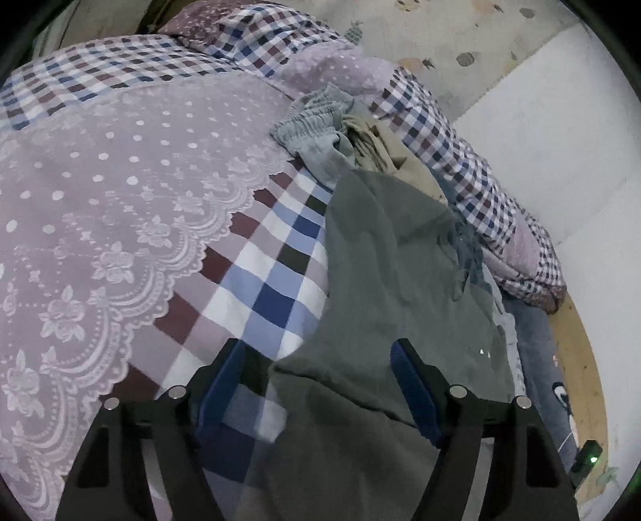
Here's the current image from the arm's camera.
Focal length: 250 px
The camera sees the point at column 174, row 154 at a depth of 17.3 centimeters.
A string stretched from the point at column 105, row 264 to the point at column 129, row 273 would measure 1.6 centimeters.
Seen from the camera, the point at column 105, row 264 lies at a depth of 9.4 centimeters.
In this photo, of the point at column 504, row 298 and the point at column 129, row 273, the one closer to the camera is the point at column 129, row 273.
From the viewpoint of this photo, the point at column 134, row 247 is 11.4 centimeters away.
